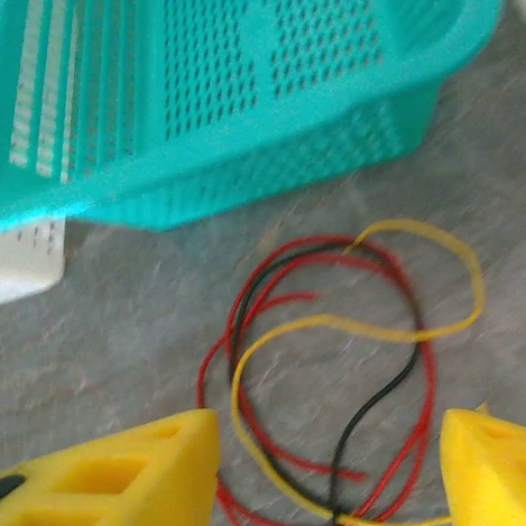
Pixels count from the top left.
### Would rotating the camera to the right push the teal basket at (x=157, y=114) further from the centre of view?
yes

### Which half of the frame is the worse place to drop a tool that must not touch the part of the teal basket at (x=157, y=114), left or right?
left

